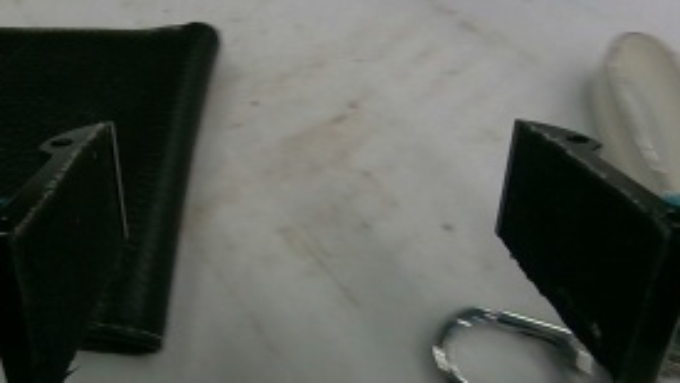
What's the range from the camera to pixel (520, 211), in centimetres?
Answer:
About 10.9 cm
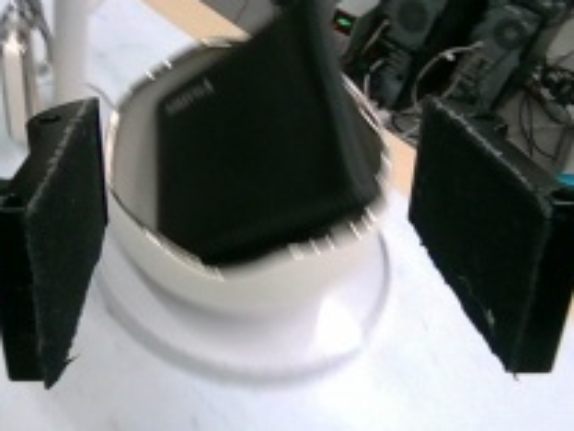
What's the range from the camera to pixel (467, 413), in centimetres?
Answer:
About 31.7 cm
